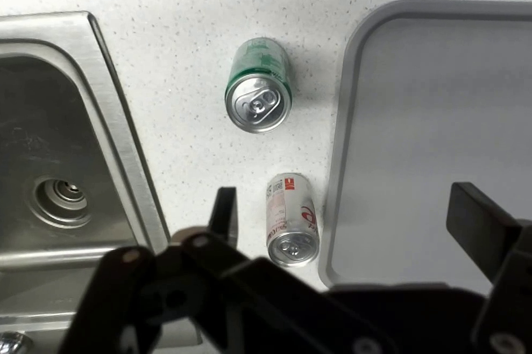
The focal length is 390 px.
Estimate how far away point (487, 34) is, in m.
0.39
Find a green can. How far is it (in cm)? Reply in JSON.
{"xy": [257, 91], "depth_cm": 31.8}
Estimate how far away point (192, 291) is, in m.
0.11
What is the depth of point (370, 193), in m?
0.50
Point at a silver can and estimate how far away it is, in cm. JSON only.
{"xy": [293, 241], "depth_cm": 40.4}
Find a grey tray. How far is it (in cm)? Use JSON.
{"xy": [474, 92], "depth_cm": 42.5}
